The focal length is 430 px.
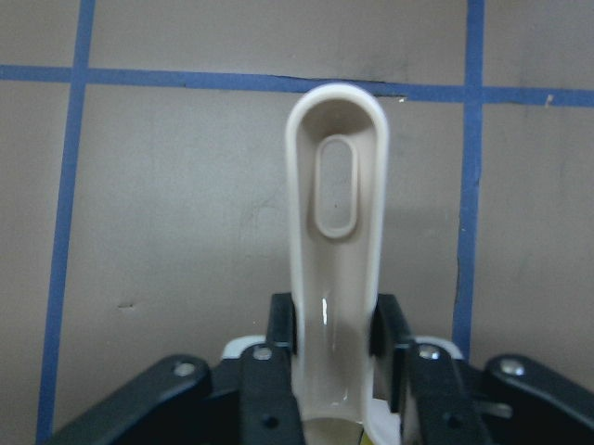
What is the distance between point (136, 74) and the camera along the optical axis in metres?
0.272

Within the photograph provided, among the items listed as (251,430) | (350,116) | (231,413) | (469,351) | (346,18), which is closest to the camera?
(251,430)

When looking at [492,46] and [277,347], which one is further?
[492,46]

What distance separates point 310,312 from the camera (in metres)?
0.159

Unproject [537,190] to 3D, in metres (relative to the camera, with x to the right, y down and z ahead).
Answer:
(0.133, -0.017, 0.240)

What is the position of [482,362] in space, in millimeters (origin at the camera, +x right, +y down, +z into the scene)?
(99, 77, 233)

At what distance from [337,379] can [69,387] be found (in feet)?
0.599

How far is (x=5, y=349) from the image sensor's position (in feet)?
0.866

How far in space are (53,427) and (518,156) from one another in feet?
1.037

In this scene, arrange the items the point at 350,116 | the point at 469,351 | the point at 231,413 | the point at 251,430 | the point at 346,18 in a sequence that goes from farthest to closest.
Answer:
the point at 346,18 → the point at 469,351 → the point at 350,116 → the point at 231,413 → the point at 251,430

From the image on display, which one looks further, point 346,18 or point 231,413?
point 346,18

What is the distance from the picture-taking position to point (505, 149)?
0.801ft

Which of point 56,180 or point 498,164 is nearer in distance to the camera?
point 498,164

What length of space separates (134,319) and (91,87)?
15.0cm

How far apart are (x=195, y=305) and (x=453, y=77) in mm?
203

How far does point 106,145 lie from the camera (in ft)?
0.885

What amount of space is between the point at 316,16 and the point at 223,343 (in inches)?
8.07

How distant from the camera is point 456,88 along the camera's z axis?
250 mm

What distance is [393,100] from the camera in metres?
0.254

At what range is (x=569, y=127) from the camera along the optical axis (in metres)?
0.242

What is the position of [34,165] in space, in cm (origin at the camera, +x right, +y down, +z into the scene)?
(-17.0, -3.5, 27.4)

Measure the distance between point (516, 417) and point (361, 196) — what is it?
0.081m

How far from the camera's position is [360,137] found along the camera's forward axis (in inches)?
6.08
